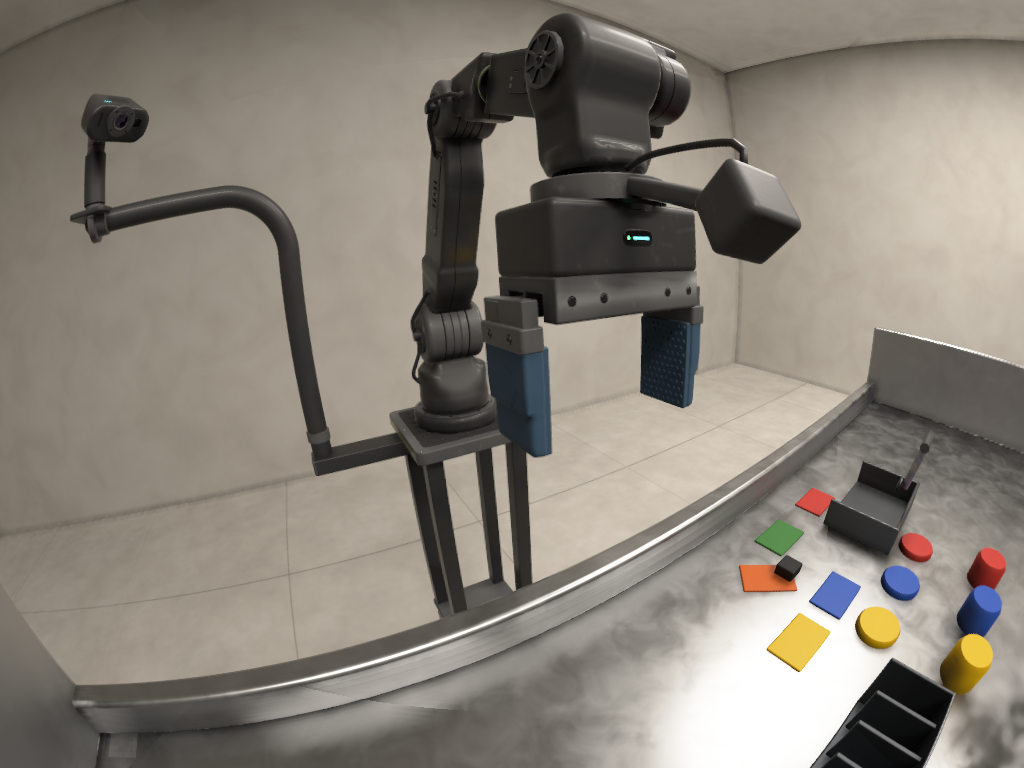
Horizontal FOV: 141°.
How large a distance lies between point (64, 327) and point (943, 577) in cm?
342.1

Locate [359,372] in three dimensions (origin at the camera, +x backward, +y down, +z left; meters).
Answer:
(-2.312, -0.067, 0.885)

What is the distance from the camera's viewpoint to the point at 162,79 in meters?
1.270

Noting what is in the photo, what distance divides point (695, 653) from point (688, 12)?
384.8cm

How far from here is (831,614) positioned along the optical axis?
1.312 ft

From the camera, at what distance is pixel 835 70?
6.958ft

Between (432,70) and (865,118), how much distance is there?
11.401ft

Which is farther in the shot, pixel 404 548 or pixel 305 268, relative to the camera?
pixel 305 268

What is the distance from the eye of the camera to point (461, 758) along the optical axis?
12.04 inches

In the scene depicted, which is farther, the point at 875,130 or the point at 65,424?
the point at 875,130

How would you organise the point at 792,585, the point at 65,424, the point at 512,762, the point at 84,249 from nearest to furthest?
the point at 512,762 < the point at 792,585 < the point at 84,249 < the point at 65,424

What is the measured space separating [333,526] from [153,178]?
2.105 metres

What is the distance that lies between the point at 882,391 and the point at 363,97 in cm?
282.2

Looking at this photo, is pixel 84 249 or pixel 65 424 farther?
pixel 65 424

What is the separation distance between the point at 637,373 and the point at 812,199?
2371 mm

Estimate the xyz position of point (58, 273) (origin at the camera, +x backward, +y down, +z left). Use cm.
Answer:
(-125.5, -61.1, 251.0)

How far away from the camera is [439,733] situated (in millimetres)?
336

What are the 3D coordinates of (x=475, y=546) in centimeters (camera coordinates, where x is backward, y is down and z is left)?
(-168.0, 69.1, 15.5)

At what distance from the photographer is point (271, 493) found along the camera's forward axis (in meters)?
2.089

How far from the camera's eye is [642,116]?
17.4cm

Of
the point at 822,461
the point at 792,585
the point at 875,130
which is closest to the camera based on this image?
the point at 792,585

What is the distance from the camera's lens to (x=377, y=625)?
1245 mm

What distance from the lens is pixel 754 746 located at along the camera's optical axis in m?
0.266
